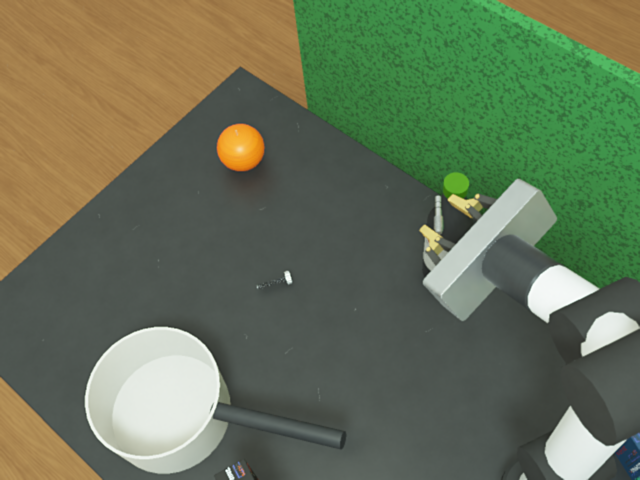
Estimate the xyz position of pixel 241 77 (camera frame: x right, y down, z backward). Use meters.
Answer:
(-0.136, -0.281, -1.315)

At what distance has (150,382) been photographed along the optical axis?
105.5cm

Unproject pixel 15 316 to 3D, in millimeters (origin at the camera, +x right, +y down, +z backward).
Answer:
(-450, 113, -1124)

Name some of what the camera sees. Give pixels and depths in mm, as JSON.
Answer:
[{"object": "pot", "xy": [173, 403], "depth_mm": 1038}]

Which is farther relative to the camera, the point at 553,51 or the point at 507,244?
the point at 553,51

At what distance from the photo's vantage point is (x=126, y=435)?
1.021 m

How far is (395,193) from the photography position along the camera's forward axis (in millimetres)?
1180

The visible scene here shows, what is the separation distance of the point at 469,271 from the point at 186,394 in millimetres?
474

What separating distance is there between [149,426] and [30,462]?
3.269 feet

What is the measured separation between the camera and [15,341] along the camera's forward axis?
1.104 m

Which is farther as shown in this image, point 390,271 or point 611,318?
point 390,271

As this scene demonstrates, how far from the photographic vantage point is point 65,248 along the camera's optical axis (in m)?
1.174

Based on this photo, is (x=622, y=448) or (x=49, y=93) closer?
(x=622, y=448)

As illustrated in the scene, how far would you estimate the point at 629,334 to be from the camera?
0.585 m

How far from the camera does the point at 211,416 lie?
0.933 metres

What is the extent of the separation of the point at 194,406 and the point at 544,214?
539 millimetres

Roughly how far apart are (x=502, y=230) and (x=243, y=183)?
552mm

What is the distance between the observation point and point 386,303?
3.581 feet
